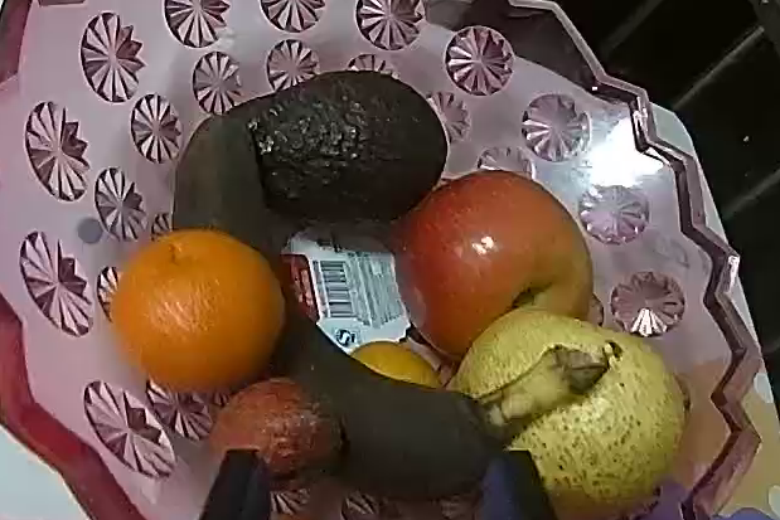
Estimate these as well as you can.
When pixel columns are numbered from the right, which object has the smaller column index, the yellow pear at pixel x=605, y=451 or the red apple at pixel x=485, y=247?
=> the yellow pear
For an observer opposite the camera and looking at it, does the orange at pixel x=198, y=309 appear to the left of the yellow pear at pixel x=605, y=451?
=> no
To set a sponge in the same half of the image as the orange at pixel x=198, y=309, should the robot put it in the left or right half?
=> left
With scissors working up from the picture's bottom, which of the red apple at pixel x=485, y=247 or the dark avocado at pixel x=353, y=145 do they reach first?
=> the red apple
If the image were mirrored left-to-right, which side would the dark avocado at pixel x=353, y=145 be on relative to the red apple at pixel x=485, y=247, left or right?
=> right
